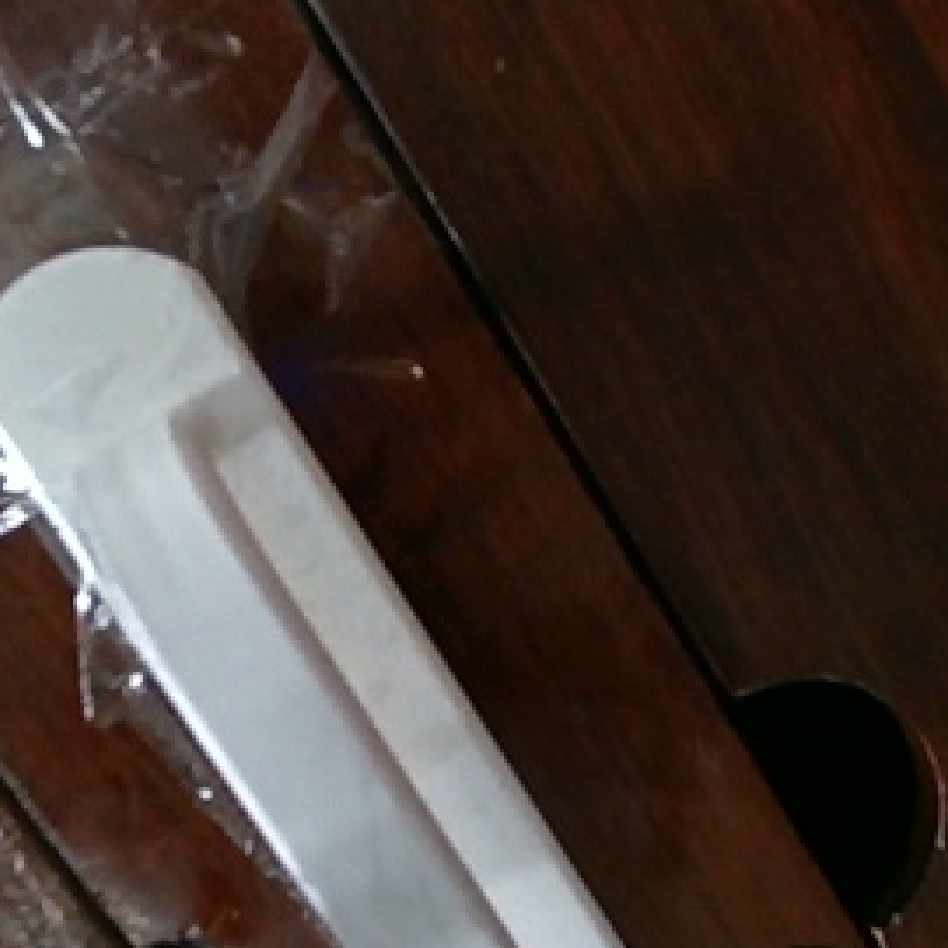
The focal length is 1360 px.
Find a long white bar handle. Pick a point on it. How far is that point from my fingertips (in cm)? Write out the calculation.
Where the fingertips would meet: at (479, 925), depth ≈ 16.3 cm
Long white bar handle: at (257, 648), depth ≈ 15.2 cm
Forward = object depth − fingertip depth = 15.2 − 16.3 = -1.1 cm
Right of the fingertips ≈ -2.4 cm
Down from the fingertips ≈ -3.5 cm
Total distance = √(forward² + right² + down²) = √((-1.1)² + (-2.4)² + (-3.5)²) = 4.4 cm
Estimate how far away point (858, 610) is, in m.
0.193
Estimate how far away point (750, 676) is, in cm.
19.0
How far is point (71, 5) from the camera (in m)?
0.155
